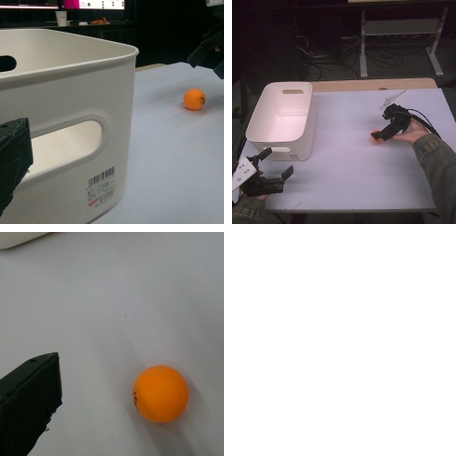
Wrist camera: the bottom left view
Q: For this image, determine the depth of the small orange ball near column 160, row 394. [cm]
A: I'd estimate 12.9 cm.
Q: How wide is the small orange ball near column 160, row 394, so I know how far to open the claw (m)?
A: Around 0.037 m, I'd say.
